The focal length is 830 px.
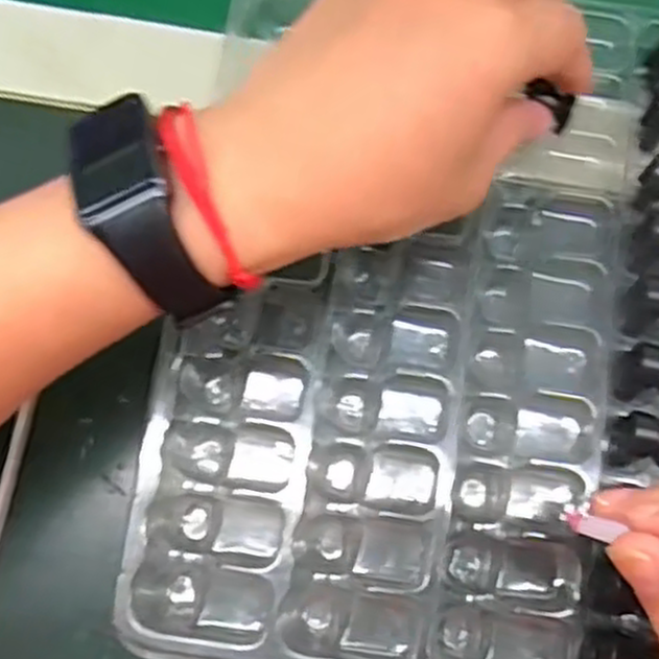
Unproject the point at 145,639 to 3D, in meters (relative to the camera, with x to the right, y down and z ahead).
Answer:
(-0.058, 0.099, 0.267)

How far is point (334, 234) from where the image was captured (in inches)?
9.38

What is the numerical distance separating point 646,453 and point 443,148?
0.407ft

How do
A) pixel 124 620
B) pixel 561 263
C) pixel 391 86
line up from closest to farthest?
pixel 391 86 → pixel 124 620 → pixel 561 263

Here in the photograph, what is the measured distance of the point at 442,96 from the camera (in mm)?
225

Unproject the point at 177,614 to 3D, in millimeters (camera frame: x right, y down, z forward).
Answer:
(-53, 100, 292)

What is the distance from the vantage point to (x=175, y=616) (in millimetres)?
291

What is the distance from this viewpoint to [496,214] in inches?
12.21

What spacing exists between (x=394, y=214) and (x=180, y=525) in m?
0.14

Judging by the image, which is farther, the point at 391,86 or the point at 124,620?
the point at 124,620

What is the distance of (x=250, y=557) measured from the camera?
28.6 centimetres

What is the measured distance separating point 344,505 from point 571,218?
0.13 m

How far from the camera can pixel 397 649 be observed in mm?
270

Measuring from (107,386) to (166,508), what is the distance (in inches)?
2.03

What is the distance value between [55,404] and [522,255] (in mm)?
181

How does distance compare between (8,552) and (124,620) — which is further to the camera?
(8,552)

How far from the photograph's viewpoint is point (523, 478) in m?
0.28

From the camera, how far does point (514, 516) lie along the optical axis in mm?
278

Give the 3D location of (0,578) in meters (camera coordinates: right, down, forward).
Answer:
(-0.117, 0.089, 0.306)

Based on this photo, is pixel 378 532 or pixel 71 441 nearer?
pixel 378 532

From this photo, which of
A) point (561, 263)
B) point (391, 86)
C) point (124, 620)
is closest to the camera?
point (391, 86)

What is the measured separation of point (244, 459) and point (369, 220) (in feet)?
0.34

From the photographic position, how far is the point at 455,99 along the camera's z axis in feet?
0.74
